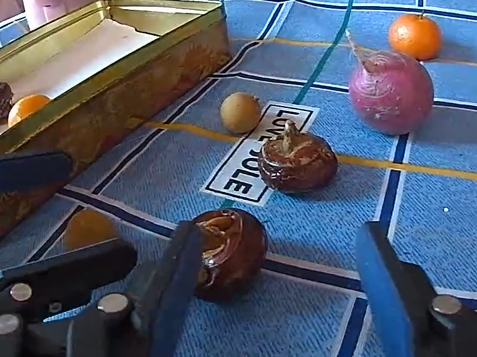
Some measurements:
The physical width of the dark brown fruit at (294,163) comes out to 3.9 centimeters.
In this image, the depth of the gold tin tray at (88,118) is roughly 21.8 centimeters.
